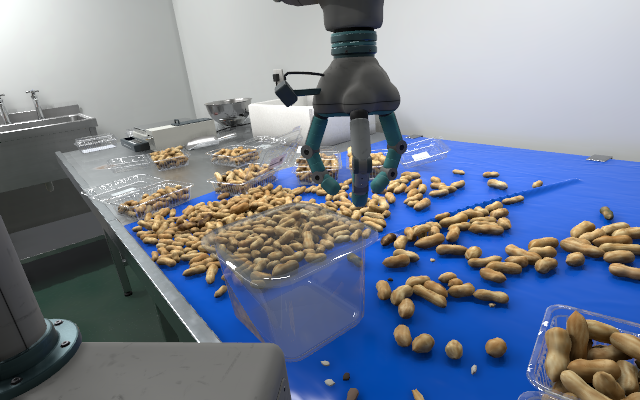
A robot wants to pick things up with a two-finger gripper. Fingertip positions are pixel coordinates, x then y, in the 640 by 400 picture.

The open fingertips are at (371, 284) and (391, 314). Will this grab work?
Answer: No

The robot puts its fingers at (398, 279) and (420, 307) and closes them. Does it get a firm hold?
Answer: Yes

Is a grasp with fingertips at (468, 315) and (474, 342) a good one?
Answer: No

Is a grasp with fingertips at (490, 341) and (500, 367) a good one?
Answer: Yes

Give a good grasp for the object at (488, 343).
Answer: [[471, 356], [519, 350]]

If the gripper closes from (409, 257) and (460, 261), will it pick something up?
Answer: No

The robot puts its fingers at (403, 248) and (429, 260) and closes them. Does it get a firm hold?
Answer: No

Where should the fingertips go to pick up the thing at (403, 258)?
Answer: [[386, 254], [415, 269]]

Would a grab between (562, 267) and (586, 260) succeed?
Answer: Yes

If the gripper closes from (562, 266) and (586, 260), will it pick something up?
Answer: Yes

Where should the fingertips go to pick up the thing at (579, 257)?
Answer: [[564, 258], [585, 270]]

